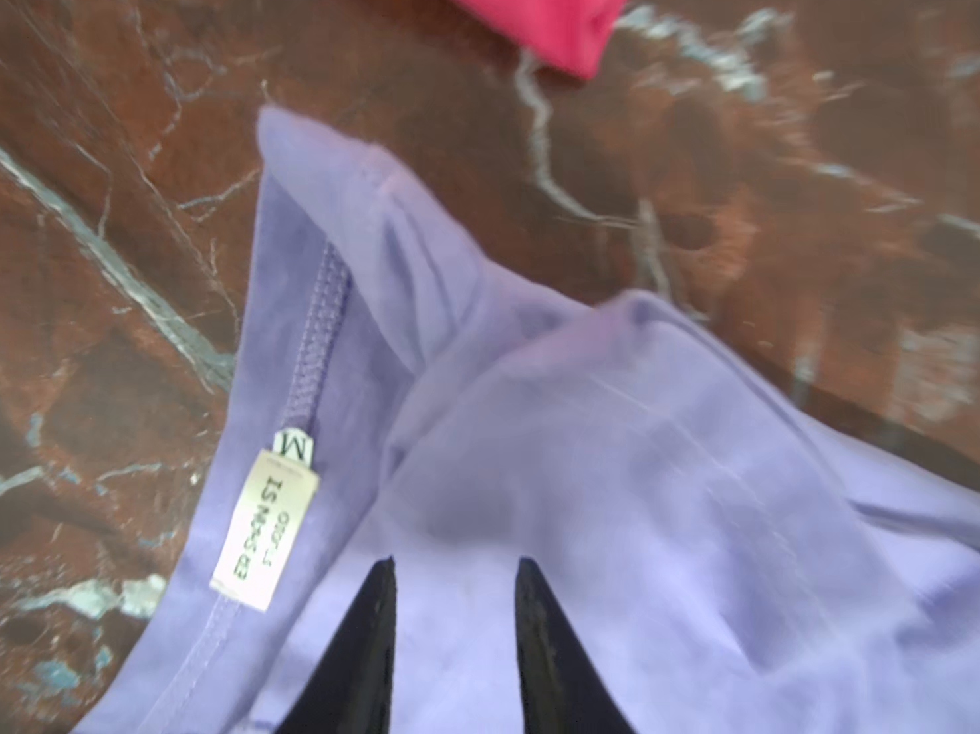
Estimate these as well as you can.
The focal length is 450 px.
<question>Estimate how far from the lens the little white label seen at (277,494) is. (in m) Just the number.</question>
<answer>0.117</answer>
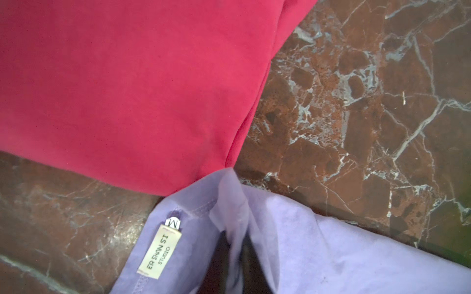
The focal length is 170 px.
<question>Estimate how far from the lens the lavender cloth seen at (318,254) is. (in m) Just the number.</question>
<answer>0.148</answer>
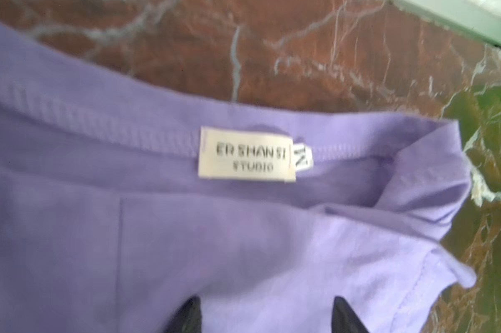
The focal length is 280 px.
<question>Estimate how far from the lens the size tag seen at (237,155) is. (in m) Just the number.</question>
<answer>0.106</answer>
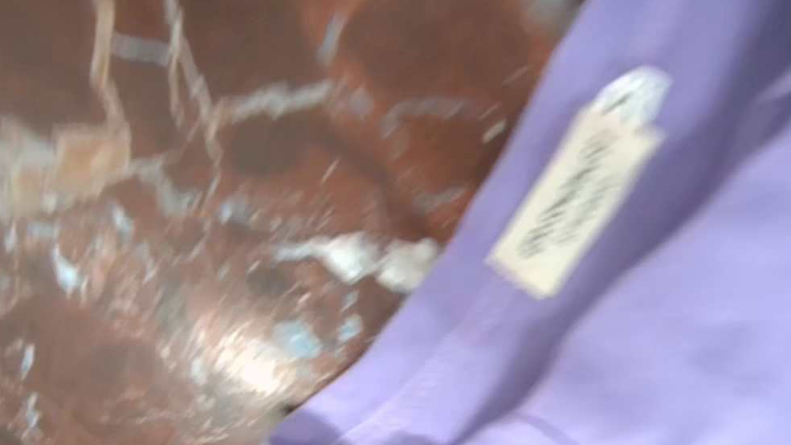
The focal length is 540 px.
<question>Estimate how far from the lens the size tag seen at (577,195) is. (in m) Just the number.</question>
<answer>0.122</answer>
